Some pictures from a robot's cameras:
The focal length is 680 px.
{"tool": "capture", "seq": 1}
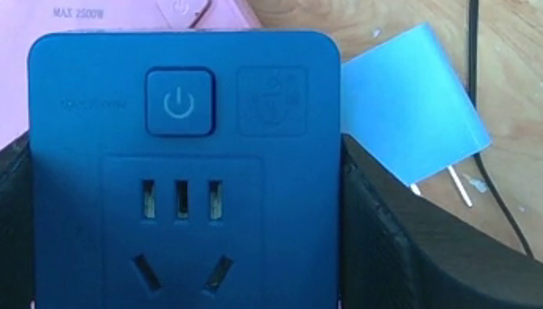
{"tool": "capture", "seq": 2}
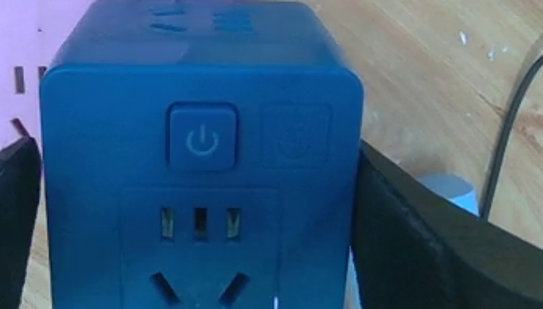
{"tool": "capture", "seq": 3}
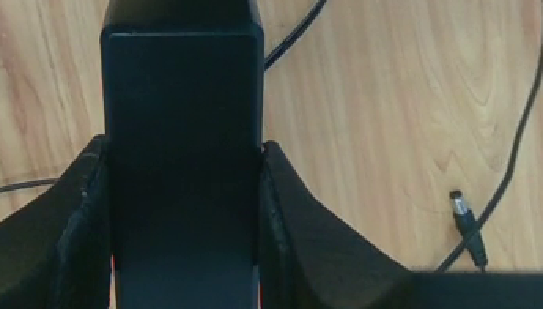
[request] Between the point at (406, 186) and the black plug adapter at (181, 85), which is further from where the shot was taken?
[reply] The point at (406, 186).
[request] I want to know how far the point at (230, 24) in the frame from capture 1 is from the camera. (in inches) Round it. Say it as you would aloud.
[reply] Eight inches.
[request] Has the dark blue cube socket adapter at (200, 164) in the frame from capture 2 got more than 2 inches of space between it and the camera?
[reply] Yes.
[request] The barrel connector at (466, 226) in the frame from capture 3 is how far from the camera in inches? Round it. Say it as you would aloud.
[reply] Twelve inches.
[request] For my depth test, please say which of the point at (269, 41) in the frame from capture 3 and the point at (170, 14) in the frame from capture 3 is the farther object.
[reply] The point at (269, 41) in the frame from capture 3.
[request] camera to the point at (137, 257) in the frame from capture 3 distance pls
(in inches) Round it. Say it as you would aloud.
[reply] Five inches.
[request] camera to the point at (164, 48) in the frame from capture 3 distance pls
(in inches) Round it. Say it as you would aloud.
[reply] Five inches.
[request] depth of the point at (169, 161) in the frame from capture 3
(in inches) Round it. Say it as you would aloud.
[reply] Five inches.
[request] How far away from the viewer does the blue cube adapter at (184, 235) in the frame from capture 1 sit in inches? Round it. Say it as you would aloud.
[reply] Five inches.
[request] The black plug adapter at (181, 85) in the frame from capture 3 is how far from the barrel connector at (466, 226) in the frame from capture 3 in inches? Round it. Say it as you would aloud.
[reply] Nine inches.
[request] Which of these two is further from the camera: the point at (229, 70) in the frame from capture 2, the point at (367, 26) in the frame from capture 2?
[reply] The point at (367, 26) in the frame from capture 2.
